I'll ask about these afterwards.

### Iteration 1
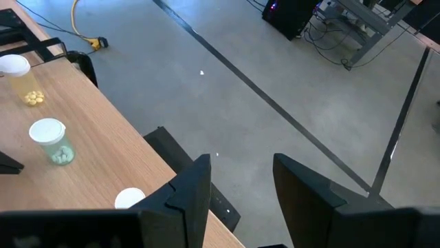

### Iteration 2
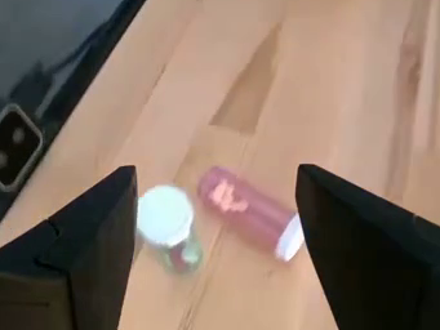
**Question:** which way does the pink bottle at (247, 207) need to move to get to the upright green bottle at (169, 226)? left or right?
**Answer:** left

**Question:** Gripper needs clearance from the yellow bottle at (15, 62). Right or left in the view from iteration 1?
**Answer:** right

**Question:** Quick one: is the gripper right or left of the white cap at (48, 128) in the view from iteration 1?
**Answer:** right

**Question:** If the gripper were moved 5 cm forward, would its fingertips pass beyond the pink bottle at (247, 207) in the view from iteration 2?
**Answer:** No

